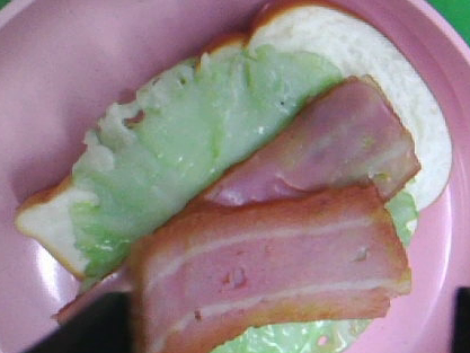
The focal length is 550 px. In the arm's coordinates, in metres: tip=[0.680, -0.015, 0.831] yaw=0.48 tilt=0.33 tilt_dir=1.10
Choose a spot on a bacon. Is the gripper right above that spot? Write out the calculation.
Bacon: at (223, 270)
Where the gripper would land: (235, 246)
Gap right in the image ≈ -0.003 m
Gap up in the image ≈ -0.008 m
Image right, in the arm's axes = (cos(yaw), sin(yaw)) = (cos(0.48), sin(0.48)) = (0.887, 0.462)
Image up, in the arm's axes = (-sin(yaw), cos(yaw)) = (-0.462, 0.887)
Move = gap right × image right + gap up × image up = -0.003 × (0.887, 0.462) + (-0.008) × (-0.462, 0.887) = (0.001, -0.008) m
Goal = tip + move = (0.680, -0.015) + (0.001, -0.008) = (0.681, -0.023) m
Length of the move = √(0.001² + (-0.008)²) = 0.008 m
Lined up (within 0.02 m)? 0.008 < 0.02, so yes
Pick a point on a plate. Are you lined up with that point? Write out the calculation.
Plate: at (136, 7)
Where the gripper would land: (235, 246)
Gap right in the image ≈ -0.027 m
Gap up in the image ≈ 0.076 m
Image right, in the arm's axes = (cos(yaw), sin(yaw)) = (cos(0.48), sin(0.48)) = (0.887, 0.462)
Image up, in the arm's axes = (-sin(yaw), cos(yaw)) = (-0.462, 0.887)
Move = gap right × image right + gap up × image up = -0.027 × (0.887, 0.462) + 0.076 × (-0.462, 0.887) = (-0.059, 0.055) m
Goal = tip + move = (0.680, -0.015) + (-0.059, 0.055) = (0.621, 0.040) m
Length of the move = √((-0.059)² + 0.055²) = 0.081 m
Lined up (within 0.02 m)? 0.081 ≥ 0.02, so no
